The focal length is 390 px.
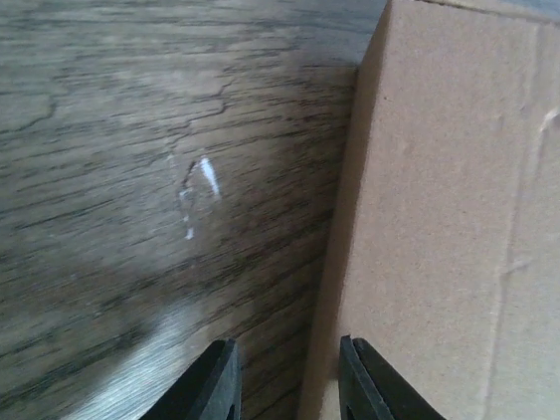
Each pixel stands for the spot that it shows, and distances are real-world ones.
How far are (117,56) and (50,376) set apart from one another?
0.077 m

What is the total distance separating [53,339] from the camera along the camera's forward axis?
0.290ft

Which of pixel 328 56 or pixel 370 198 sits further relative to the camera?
pixel 328 56

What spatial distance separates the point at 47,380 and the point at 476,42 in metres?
0.146

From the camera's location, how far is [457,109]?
0.370ft

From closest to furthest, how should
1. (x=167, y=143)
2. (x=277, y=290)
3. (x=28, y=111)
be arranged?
(x=28, y=111)
(x=167, y=143)
(x=277, y=290)

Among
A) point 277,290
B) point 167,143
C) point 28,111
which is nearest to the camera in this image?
point 28,111

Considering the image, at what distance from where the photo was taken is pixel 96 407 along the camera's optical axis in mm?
95

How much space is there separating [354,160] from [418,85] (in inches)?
1.12

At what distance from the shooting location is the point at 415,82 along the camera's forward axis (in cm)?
11.1

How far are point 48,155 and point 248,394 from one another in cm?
9.3

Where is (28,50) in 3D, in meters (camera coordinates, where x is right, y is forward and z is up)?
(-0.053, 0.083, 0.034)

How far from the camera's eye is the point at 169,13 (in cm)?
10.3

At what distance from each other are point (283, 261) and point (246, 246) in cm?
1.7

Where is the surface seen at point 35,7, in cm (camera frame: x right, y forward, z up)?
(-5.2, 8.4, 4.3)

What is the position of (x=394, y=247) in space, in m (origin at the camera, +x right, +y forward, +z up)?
(0.031, 0.105, -0.010)

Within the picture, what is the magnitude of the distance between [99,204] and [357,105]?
0.091 m

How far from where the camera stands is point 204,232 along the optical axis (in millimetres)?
113

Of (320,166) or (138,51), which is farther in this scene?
(320,166)

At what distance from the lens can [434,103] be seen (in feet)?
0.365

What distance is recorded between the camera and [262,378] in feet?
0.429

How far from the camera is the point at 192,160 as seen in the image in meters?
0.110
